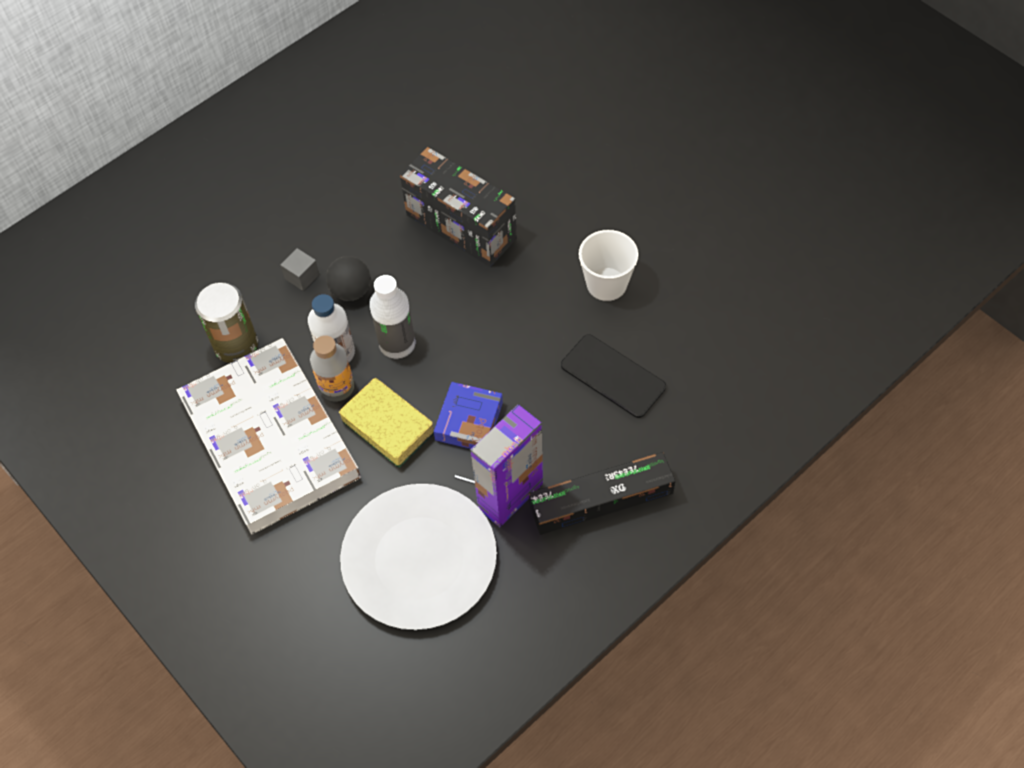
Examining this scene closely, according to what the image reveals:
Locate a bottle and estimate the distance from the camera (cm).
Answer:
[331,323], 181.0 cm

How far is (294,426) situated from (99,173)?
61.0 cm

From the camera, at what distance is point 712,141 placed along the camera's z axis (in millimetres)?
2084

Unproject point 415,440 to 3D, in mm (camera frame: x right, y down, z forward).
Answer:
(-134, 78, 1796)

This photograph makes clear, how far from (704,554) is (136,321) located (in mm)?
910

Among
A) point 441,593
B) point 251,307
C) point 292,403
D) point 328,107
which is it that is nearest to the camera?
point 441,593

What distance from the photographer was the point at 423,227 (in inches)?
79.41

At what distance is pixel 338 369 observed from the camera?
1799mm

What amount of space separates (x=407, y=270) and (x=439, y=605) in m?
0.547

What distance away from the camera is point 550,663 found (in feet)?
5.450

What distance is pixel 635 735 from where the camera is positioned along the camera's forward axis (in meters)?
2.211

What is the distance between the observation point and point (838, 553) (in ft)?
7.759

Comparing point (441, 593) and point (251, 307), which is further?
point (251, 307)

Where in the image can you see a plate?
(418, 556)

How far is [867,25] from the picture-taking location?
2201 mm

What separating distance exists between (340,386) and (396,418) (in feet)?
0.314

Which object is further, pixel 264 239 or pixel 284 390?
pixel 264 239

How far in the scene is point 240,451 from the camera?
5.884 feet

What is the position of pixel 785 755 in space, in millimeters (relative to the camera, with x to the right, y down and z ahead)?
(463, 628, 2186)
